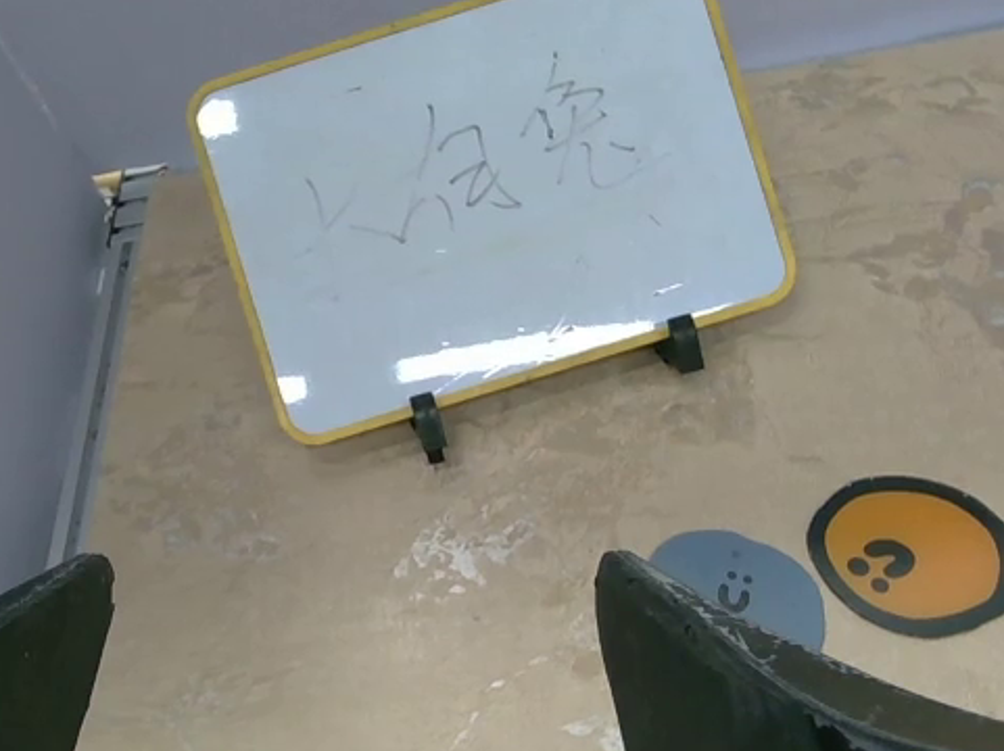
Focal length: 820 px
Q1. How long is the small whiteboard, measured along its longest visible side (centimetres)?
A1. 29.7 centimetres.

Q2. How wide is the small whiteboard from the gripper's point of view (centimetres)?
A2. 21.1 centimetres.

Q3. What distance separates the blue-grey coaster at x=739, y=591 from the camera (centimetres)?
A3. 39.5 centimetres.

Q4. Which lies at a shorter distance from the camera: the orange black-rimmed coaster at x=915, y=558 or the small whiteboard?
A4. The orange black-rimmed coaster.

